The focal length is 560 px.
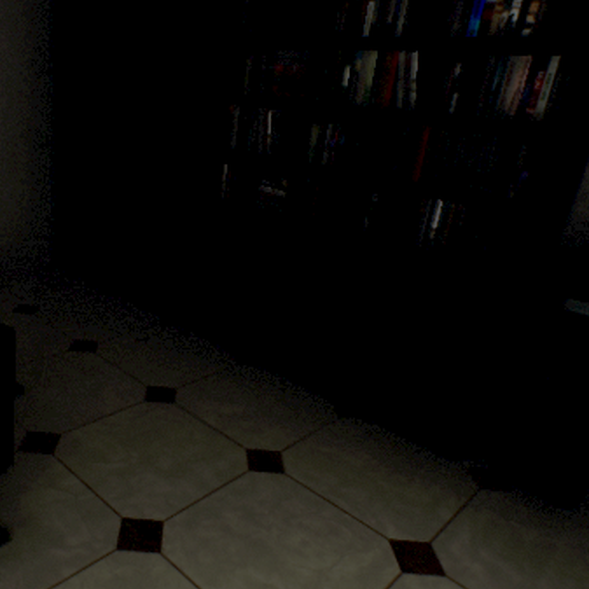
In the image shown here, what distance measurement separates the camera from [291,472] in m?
2.57

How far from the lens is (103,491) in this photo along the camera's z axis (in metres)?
2.20

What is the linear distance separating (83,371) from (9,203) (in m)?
2.08

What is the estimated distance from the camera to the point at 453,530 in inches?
95.5

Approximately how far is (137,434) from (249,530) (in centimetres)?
78

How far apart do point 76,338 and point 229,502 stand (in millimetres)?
1764

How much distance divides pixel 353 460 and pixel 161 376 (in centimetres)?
119

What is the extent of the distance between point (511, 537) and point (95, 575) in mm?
1682

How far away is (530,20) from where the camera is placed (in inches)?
96.6

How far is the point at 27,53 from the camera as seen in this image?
4140 mm

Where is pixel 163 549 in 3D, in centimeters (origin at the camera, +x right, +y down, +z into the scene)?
(-50, 95, 198)

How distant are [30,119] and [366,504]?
3852 millimetres

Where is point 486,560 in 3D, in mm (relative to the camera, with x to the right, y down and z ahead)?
(708, 1037, 2300)

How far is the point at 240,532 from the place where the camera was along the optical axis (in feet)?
7.06

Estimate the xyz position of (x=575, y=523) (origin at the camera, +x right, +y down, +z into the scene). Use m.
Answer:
(1.16, 1.00, 2.64)

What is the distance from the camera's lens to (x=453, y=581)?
2.16 metres

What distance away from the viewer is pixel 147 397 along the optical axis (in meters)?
2.95

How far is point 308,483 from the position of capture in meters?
2.53
